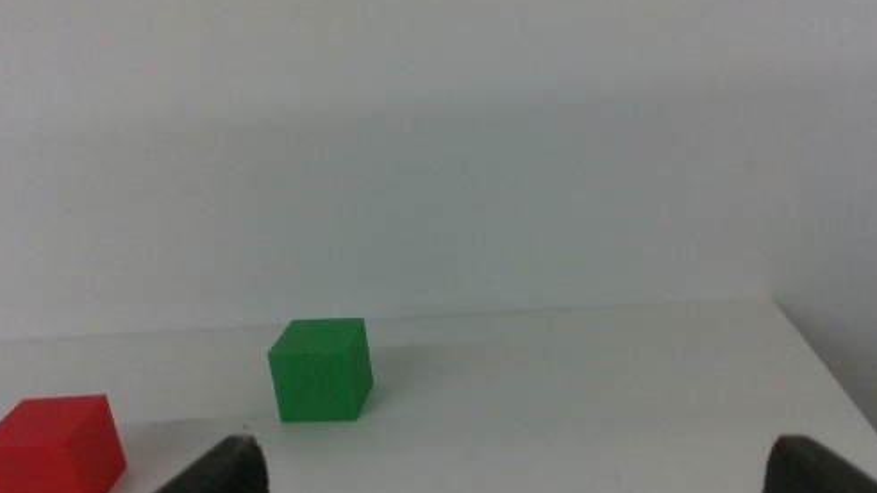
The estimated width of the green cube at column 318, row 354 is 66 millimeters.
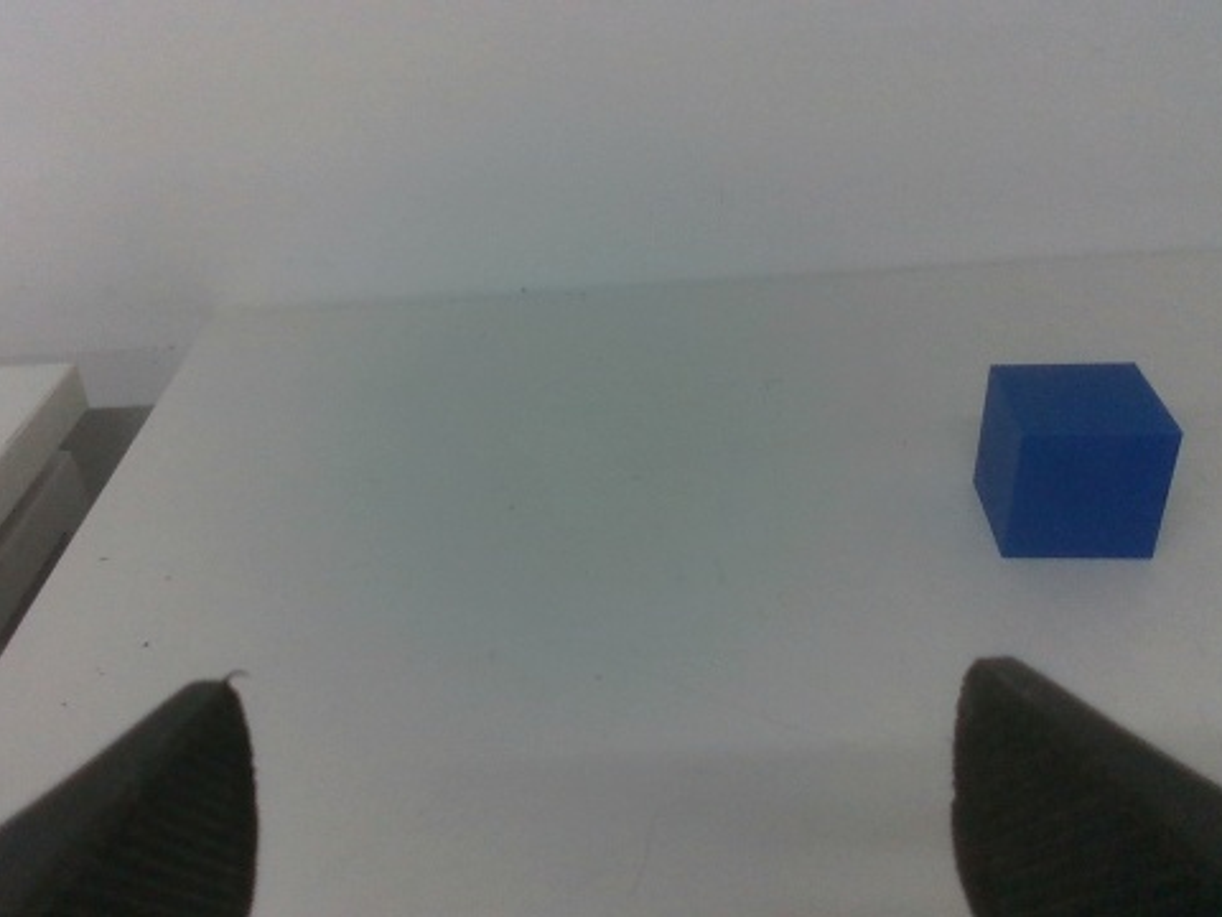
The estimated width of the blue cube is 66 millimeters.
